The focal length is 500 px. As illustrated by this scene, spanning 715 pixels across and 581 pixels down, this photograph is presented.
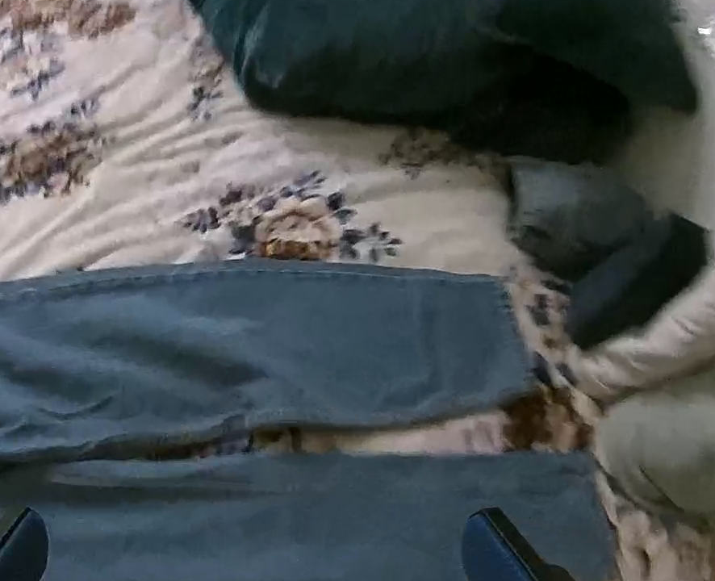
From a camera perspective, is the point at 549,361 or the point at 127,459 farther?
the point at 549,361

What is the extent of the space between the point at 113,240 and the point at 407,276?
0.304 m

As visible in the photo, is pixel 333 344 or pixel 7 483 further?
pixel 333 344

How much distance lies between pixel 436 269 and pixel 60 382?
15.54 inches

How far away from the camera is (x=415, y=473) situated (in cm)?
41.3

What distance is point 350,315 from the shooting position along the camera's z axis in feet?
1.557

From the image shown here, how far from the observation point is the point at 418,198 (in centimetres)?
59.7

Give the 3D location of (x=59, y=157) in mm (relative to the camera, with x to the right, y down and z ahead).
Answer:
(-336, -169, 493)

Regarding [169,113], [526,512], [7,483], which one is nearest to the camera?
[7,483]

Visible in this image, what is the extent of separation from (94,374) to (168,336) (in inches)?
2.88

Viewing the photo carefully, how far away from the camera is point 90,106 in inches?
21.48

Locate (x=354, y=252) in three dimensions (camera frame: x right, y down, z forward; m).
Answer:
(-0.002, -0.040, 0.527)

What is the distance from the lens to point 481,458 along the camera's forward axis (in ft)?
1.448

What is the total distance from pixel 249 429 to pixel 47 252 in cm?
27.6

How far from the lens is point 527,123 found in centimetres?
65.2

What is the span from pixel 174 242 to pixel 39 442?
0.237m

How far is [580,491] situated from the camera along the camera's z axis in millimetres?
454

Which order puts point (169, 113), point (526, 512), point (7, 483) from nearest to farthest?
point (7, 483)
point (526, 512)
point (169, 113)

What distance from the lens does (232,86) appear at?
0.622 m

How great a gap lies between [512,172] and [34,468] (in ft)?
2.229

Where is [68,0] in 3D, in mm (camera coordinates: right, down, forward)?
(-473, -551, 672)

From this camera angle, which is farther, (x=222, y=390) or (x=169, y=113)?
(x=169, y=113)

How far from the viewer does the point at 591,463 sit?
478mm
